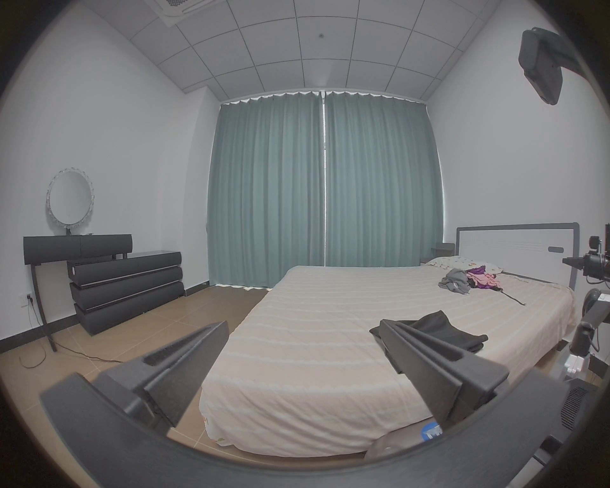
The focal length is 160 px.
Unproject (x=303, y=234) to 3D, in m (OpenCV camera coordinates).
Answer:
(-0.012, -0.120, 2.043)

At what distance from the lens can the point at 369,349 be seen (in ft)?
1.277

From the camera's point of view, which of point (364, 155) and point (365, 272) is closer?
point (365, 272)

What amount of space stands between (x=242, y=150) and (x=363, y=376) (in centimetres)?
258.2

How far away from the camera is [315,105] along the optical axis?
6.232 ft

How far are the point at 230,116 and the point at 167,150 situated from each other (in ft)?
4.012

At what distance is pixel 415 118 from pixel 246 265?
10.757 feet

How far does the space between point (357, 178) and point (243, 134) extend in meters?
1.723

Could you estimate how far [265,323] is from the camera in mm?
537

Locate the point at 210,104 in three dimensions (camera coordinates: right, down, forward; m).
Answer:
(-1.400, -2.100, 1.781)

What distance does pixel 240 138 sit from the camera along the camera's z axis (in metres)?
2.035

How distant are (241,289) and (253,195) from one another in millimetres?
1276

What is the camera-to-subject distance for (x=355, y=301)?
0.746 meters

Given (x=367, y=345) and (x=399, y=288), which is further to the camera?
(x=399, y=288)

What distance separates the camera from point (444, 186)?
1.768 metres

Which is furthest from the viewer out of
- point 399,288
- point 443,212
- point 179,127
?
point 443,212

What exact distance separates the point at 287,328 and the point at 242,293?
1679mm

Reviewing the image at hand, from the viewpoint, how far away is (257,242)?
6.919ft

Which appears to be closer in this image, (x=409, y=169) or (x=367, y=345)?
(x=367, y=345)

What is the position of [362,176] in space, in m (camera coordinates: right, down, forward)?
(0.730, -0.856, 1.922)

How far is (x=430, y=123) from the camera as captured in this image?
1757 millimetres

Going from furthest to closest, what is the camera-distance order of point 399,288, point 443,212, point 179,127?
1. point 443,212
2. point 179,127
3. point 399,288

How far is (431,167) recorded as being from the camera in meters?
1.818
